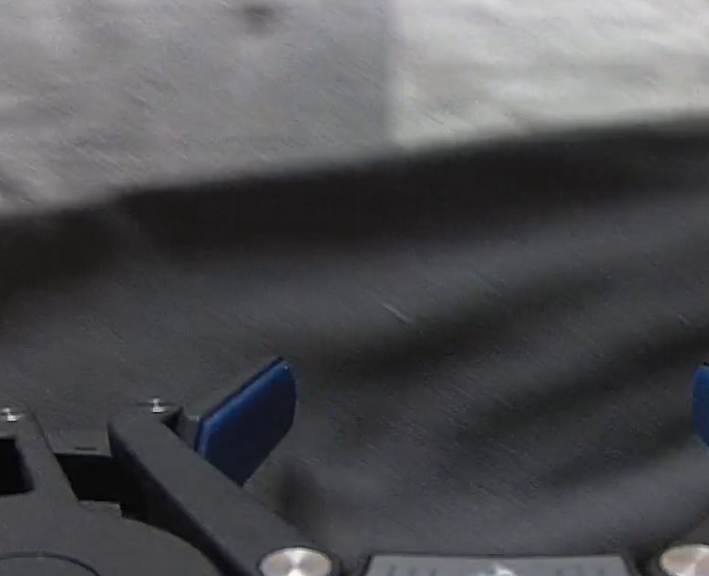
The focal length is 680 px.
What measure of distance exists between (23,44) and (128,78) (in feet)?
0.226

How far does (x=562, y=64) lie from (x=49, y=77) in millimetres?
206

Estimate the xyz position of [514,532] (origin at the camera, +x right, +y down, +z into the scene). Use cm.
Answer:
(3.5, 5.8, 15.0)

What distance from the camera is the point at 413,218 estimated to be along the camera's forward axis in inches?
7.59

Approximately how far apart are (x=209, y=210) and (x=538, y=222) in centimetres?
9.6

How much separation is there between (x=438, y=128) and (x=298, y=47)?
6.8cm

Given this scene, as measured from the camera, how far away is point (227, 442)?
0.381 ft

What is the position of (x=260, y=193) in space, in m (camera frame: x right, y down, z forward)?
(-0.028, -0.027, 0.197)

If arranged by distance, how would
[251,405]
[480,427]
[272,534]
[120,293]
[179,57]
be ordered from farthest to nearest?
[179,57] > [120,293] > [480,427] > [251,405] > [272,534]

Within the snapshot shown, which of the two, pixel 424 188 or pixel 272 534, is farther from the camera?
pixel 424 188

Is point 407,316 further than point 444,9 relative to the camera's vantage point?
No

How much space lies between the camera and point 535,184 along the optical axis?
19.4 cm

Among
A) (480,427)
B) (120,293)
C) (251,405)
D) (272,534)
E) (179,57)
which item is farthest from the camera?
(179,57)

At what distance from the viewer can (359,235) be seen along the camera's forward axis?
192 millimetres

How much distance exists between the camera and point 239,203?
196 mm

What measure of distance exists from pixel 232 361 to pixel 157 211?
5.2cm

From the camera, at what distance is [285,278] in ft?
0.618

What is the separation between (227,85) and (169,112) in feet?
0.077

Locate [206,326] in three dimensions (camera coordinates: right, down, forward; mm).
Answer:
(-41, 11, 183)

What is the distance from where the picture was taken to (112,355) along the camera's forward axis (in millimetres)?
181

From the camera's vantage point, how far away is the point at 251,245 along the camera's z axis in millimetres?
193

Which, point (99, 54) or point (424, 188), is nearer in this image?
point (424, 188)

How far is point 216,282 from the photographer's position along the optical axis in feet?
0.621
